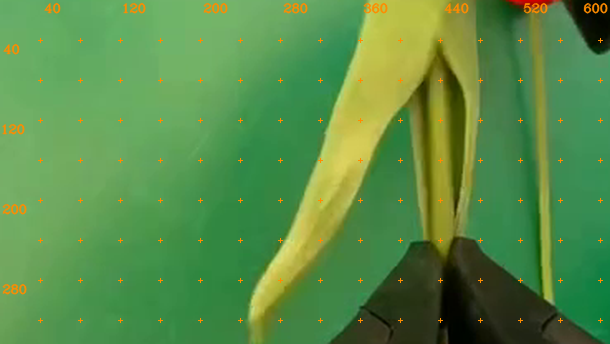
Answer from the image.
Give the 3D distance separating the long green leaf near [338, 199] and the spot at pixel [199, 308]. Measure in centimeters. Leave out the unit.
12.0
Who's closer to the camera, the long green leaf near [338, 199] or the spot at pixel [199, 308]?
long green leaf near [338, 199]
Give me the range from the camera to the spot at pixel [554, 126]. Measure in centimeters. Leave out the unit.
26.3
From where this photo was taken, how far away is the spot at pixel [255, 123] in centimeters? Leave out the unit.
22.0
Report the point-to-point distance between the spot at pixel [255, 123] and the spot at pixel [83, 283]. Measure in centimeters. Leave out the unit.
8.5
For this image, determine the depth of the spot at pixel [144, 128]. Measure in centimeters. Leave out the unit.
20.8
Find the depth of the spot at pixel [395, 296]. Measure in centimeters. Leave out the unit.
7.7
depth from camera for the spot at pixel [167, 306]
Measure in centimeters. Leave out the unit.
20.6
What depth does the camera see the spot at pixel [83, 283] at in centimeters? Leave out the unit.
19.9
